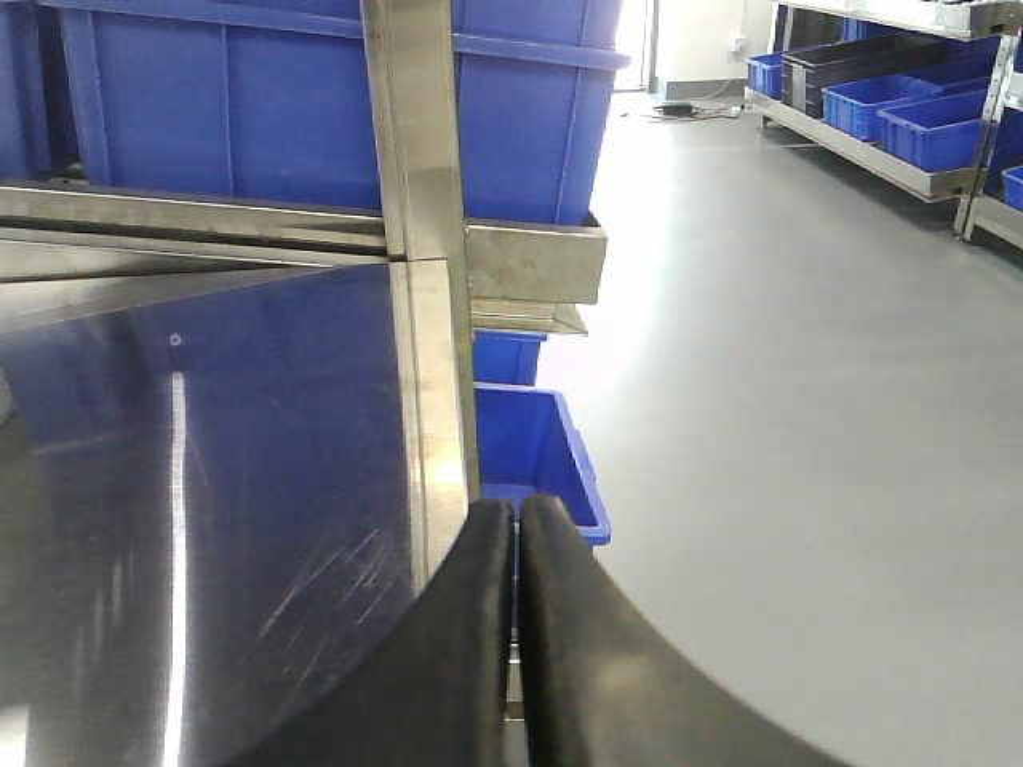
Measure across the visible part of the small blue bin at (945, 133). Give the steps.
Physical size ≈ 37.0 cm
Edge pixels: (881, 145), (982, 127)
Size in pixels = √((982 − 881)² + (145 − 127)²) = 103 px
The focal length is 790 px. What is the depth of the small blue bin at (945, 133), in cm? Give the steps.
Depth = focal length × physical size / size in pixels = 790 × 37.0 / 103 = 283.8 cm
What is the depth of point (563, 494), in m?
1.145
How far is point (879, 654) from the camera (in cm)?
123.8
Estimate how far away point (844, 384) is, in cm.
197.7
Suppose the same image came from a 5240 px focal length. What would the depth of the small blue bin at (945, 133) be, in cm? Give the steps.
Depth = focal length × physical size / size in pixels = 5240 × 37.0 / 103 = 1882.3 cm
